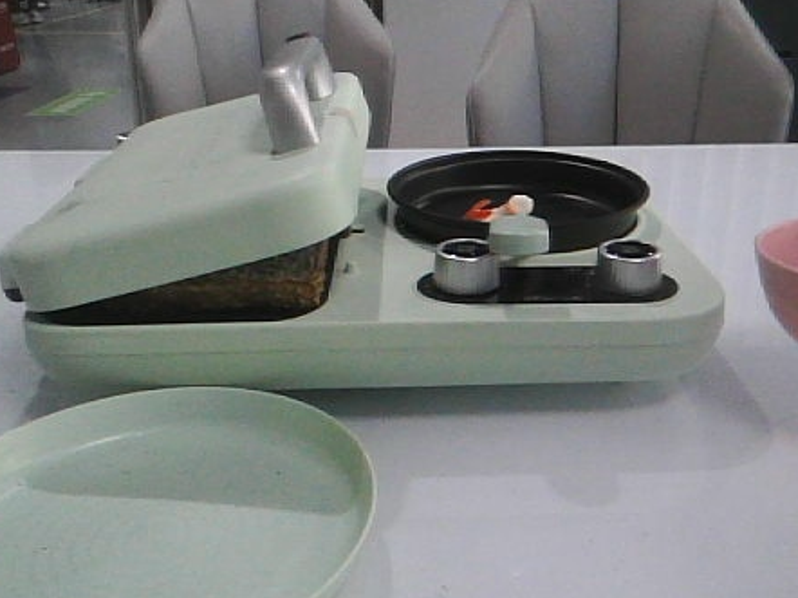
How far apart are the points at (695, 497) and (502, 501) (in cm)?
8.6
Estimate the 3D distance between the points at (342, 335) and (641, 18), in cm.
116.3
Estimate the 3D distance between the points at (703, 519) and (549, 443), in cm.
8.5
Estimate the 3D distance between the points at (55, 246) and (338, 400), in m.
0.161
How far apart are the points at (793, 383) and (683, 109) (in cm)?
98.3
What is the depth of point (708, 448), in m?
0.434
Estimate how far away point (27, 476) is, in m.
0.398
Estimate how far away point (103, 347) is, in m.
0.421
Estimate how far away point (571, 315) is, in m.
0.430
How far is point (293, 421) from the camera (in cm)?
42.1
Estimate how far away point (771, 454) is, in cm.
42.7
